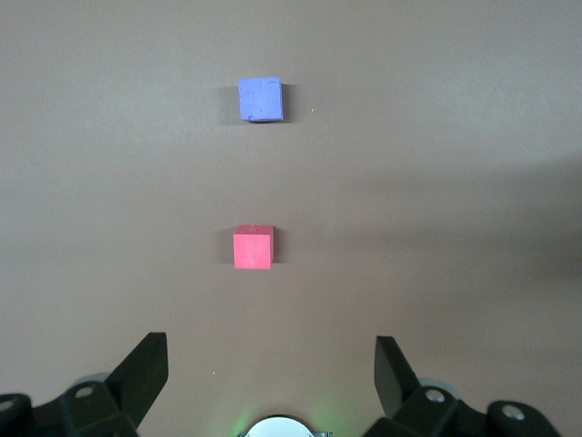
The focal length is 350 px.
Taking image rows numbered from the top, is the row of the red-pink cube at x=253, y=238 minus the row of the purple-blue cube at x=261, y=93 positive or negative?
=> Positive
Which of the red-pink cube at x=253, y=238 or the purple-blue cube at x=261, y=93 sits with a smaller gap to the image's lower border?
=> The red-pink cube
